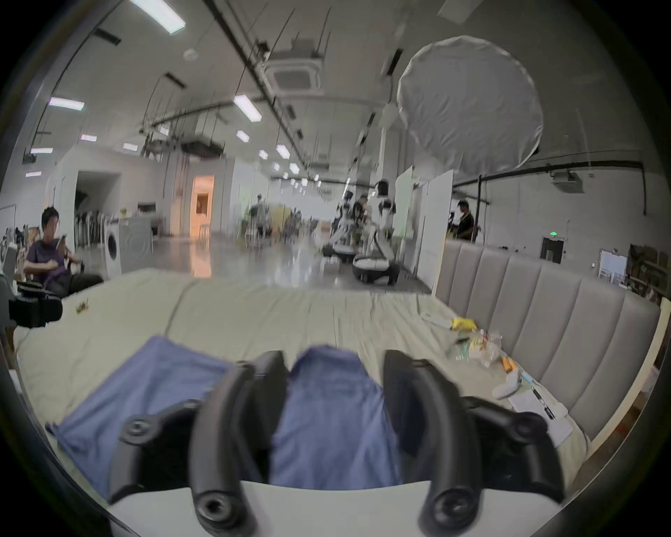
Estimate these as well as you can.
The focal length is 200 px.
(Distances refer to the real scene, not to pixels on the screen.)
range the spot at pixel (384, 124) to the spot at pixel (356, 351)	548 centimetres.
z offset the spot at pixel (384, 124) from the spot at pixel (291, 304)	330 centimetres.
farther-by the spot at pixel (431, 155) vs the spot at pixel (208, 304)	31 centimetres.
the spot at pixel (356, 351) depth value	55 centimetres.
closer to viewer the spot at pixel (392, 306) vs the spot at pixel (347, 121)	The spot at pixel (392, 306).
